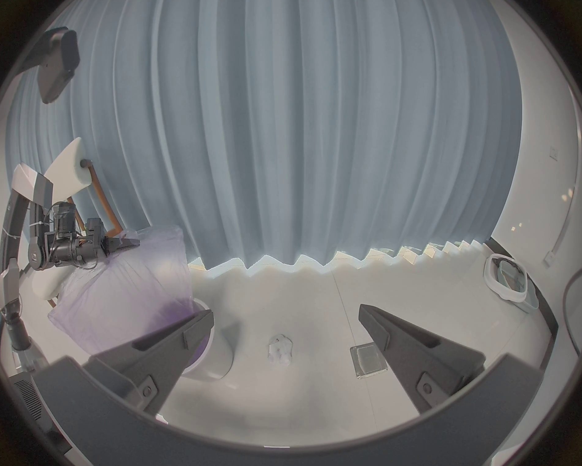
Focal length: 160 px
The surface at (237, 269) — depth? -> 32.4 inches
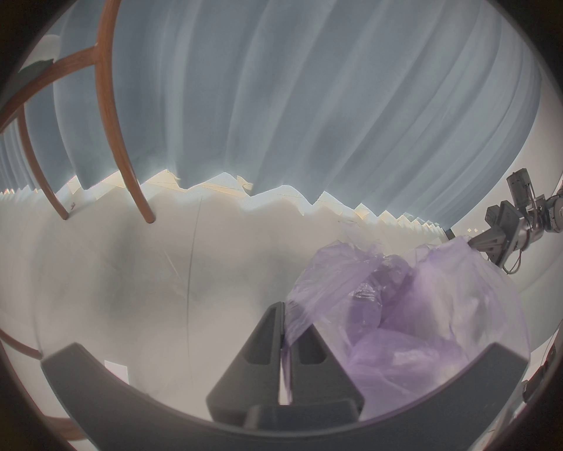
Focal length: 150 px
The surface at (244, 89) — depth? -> 11.1 inches
